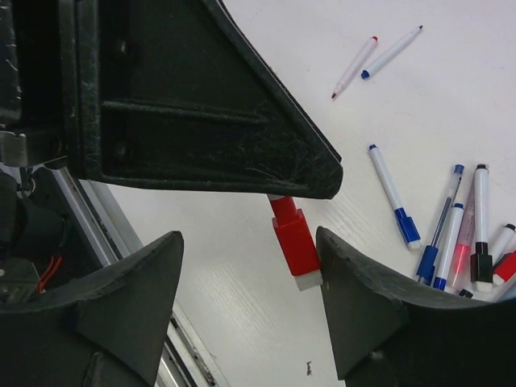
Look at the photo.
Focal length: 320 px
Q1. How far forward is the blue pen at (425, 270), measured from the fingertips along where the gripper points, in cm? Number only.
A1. 4.6

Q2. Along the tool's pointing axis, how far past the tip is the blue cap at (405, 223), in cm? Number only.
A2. 8.4

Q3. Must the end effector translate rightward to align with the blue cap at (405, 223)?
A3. Yes.

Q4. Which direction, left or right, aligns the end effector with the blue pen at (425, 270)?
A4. right

